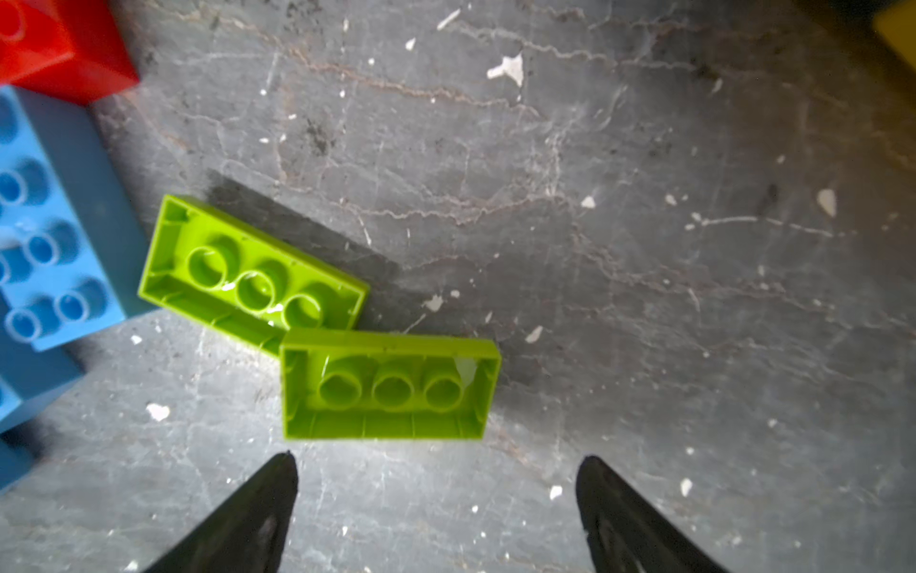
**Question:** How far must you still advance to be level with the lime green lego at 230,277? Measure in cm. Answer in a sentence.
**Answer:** Depth-wise, along the approach, the lime green lego at 230,277 lies in front of the fingers by 2.9 centimetres.

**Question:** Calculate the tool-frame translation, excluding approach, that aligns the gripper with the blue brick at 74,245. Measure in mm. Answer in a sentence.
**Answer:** The sideways and vertical offset from the gripper's axis to the blue brick at 74,245 is 103 millimetres left and 56 millimetres up.

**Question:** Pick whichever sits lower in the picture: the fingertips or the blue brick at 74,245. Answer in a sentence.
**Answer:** The fingertips are lower in the picture.

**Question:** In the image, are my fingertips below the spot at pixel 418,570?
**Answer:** No.

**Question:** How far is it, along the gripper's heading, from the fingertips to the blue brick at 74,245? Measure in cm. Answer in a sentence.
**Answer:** To be level with the blue brick at 74,245, the gripper must still advance 2.6 centimetres.

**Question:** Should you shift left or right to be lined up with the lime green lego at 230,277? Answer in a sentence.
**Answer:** From the hand's current position, the lime green lego at 230,277 is to the left.

